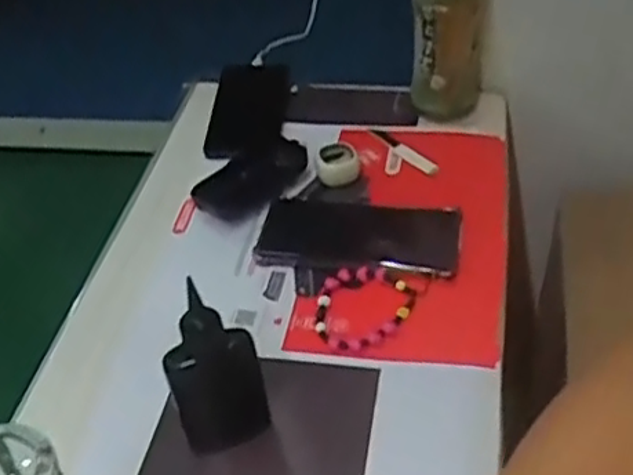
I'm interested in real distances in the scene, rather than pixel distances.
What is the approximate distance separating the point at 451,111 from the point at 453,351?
0.910 ft

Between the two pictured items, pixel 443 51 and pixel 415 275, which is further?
pixel 443 51

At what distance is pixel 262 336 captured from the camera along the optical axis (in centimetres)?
59.6

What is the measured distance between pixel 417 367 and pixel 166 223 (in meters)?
0.267

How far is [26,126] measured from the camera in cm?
94.5

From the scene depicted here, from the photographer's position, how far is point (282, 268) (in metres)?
0.642

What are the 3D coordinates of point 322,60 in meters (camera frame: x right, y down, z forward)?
(0.007, -0.220, 0.980)

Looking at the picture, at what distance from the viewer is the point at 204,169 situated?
2.384 feet

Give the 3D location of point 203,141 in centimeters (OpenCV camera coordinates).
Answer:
(-10.9, -9.3, 77.0)

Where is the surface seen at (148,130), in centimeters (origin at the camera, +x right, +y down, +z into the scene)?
(-18.7, -11.9, 89.2)

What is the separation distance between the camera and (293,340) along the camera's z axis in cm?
59.2

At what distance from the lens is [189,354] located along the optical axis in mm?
474

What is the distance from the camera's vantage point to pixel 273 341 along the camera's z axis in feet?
1.936

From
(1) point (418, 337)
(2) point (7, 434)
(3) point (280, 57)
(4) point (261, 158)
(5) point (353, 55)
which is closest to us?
(2) point (7, 434)

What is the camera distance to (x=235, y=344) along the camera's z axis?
488mm

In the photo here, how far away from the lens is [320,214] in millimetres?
682

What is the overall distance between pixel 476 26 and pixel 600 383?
0.421m

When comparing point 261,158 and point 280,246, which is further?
point 261,158

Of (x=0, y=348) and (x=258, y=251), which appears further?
(x=0, y=348)

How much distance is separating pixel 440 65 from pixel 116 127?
15.41 inches

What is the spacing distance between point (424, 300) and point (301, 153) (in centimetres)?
18.6

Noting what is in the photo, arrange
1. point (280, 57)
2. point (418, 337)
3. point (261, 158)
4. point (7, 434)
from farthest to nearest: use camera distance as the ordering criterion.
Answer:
point (280, 57), point (261, 158), point (418, 337), point (7, 434)
